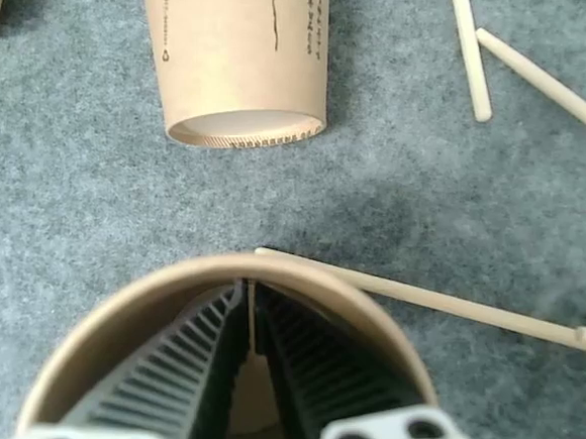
Depth estimate for the cup at (237, 56), please. In centimetres, please. Number only.
12.5
Pixel (392, 246) to the cup at (237, 56), how far? In centimetres, please. Number only.
8.4
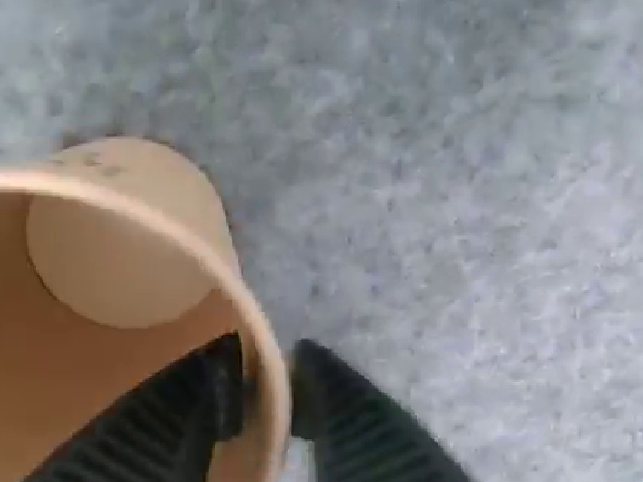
Depth estimate for pixel (95, 105), please. In centimetres, please. Number only.
16.2
Pixel (237, 20) to pixel (156, 303), how far? In centimetres, please. Number only.
7.6
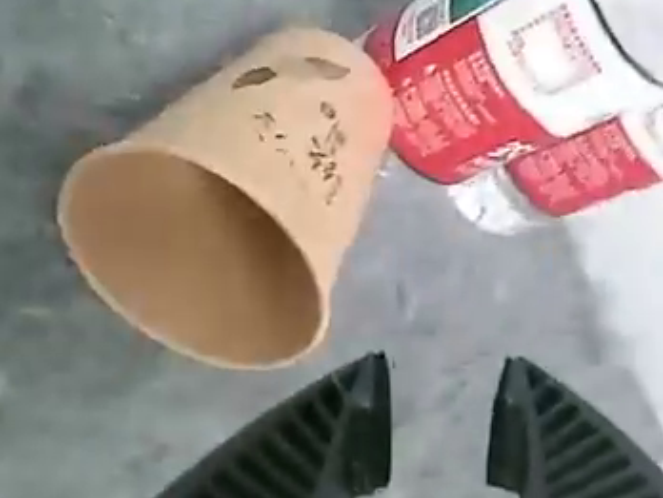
Depth estimate for pixel (281, 83), please. In centimetres, please. Number only.
24.2
Pixel (92, 468) to the tipped cup at (220, 237), how far? In centimetres, please. Number only.
7.5
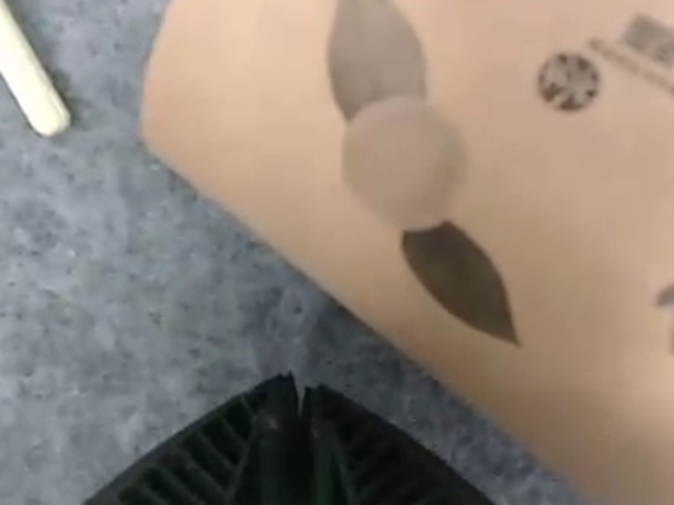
Depth estimate for pixel (2, 192), please. In centimetres, please. Number only.
13.0
Pixel (383, 364) to the toppled cup at (585, 197), how far? In centimetres, please. Number only.
6.4
